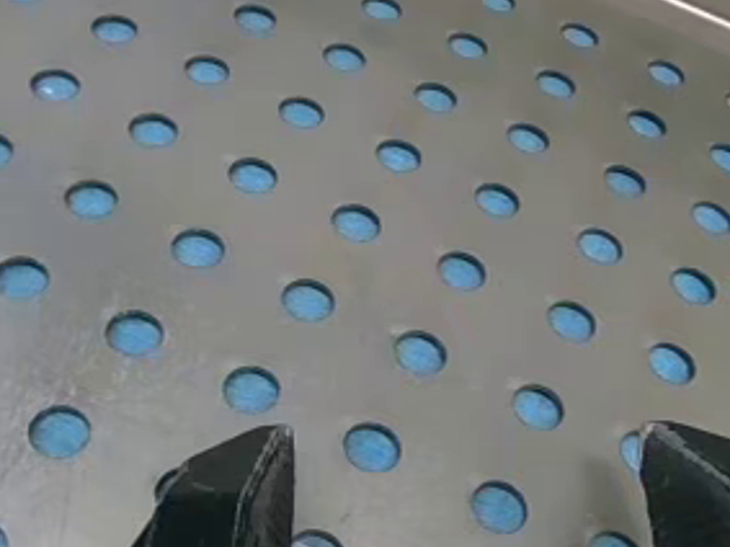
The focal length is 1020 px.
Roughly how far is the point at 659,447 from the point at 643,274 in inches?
2.17

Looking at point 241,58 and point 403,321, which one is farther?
point 241,58

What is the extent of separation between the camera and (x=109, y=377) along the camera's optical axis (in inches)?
4.80

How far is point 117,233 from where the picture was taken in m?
0.136

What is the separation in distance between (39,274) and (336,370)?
40mm

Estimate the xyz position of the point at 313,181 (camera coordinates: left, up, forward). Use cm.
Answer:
(0.8, 1.3, 14.9)

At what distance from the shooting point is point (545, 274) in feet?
0.482

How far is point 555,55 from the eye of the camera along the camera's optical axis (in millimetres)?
181

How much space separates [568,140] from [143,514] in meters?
0.093

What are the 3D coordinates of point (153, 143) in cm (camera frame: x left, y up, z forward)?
(3.1, 1.9, 14.8)

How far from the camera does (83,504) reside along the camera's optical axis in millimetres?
111

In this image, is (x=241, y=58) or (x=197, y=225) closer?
(x=197, y=225)

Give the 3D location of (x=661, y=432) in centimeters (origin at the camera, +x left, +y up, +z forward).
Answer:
(-2.9, -1.6, 10.0)

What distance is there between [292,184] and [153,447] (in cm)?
4.7

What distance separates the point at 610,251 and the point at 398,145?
1.40 inches

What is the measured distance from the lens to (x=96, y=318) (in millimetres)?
127

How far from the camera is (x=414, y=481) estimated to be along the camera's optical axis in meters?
0.121

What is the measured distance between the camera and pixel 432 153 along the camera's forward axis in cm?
15.8

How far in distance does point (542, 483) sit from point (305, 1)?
93mm

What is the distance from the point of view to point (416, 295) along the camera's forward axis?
140 mm
